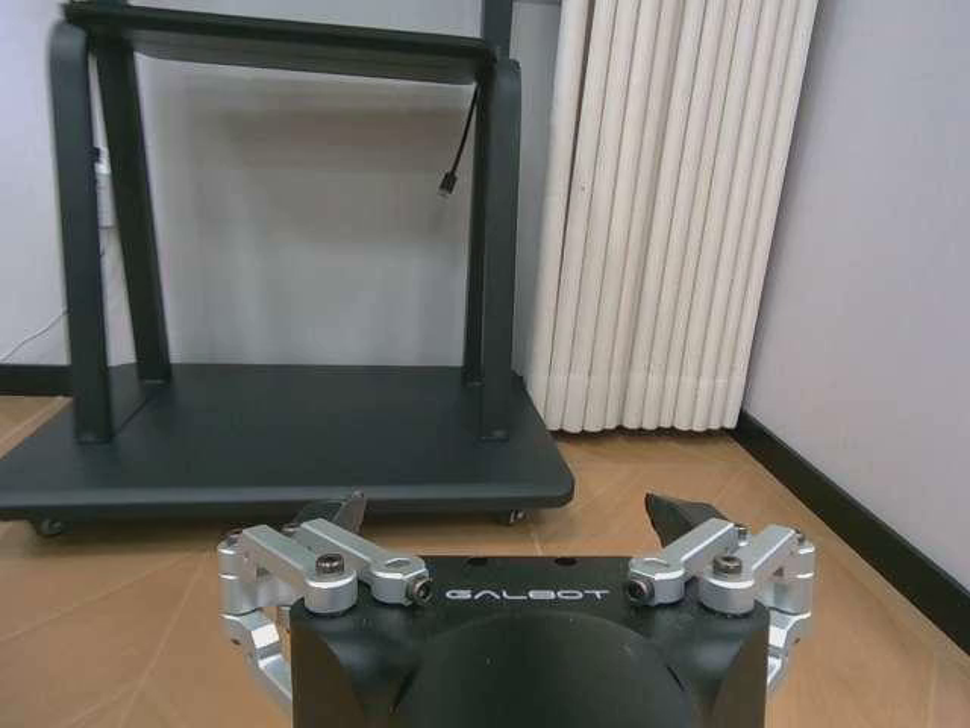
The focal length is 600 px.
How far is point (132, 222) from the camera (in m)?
0.855
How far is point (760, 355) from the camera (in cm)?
101.6
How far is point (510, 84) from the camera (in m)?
0.752
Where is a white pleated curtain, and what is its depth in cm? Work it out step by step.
Position in the image: (667, 213)
Endpoints: (544, 203), (775, 223)
Size in pixels = sqrt((775 - 544)**2 + (223 - 203)**2) = 232 px
Actual size ~ 36.9 cm
Depth = focal length * actual size / size in pixels = 600 * 36.9 / 232 = 95.4 cm
